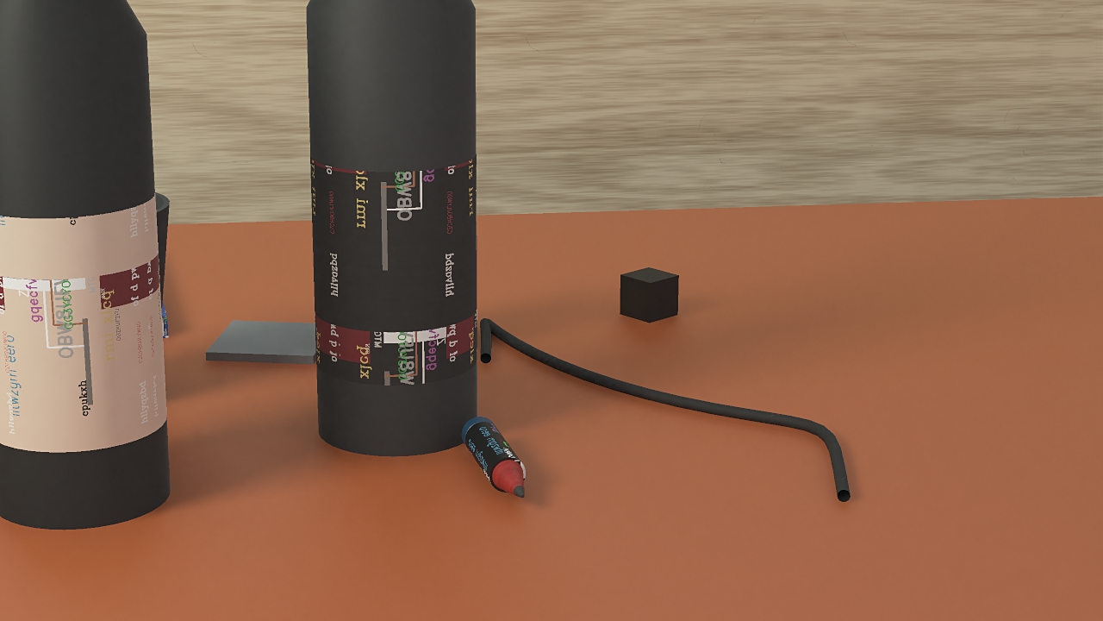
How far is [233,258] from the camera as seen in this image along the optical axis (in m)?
1.44

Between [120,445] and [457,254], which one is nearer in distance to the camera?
[120,445]

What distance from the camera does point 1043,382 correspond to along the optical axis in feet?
3.89

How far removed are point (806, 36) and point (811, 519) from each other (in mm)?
831

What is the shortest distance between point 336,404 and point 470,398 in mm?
73

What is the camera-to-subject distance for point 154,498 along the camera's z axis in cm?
98.6

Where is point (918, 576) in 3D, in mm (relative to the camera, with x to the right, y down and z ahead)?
(169, 123, 916)

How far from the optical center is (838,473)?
1.02m

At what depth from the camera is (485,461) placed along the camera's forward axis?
1.02m

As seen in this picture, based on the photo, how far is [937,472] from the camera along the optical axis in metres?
1.04

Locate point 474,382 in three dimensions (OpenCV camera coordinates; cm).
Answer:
(-4.2, 3.9, 108.4)

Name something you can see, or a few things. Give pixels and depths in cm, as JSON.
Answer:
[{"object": "cube", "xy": [649, 294], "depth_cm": 129.0}, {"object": "marker", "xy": [495, 455], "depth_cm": 101.3}]

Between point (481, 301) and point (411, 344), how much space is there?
29.9 cm

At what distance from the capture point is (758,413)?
1.11 metres

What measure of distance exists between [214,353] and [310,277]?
0.19m

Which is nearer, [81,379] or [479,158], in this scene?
[81,379]

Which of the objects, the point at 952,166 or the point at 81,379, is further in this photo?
the point at 952,166

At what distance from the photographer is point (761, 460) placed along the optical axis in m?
1.06
